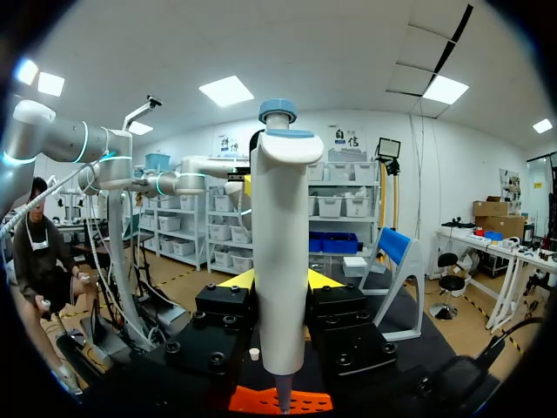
the spot at pixel (173, 175) z-depth	0.8 meters
the spot at pixel (406, 301) z-depth	0.5 meters
the spot at pixel (360, 118) z-depth	2.5 meters
the spot at pixel (189, 275) z-depth	2.3 meters
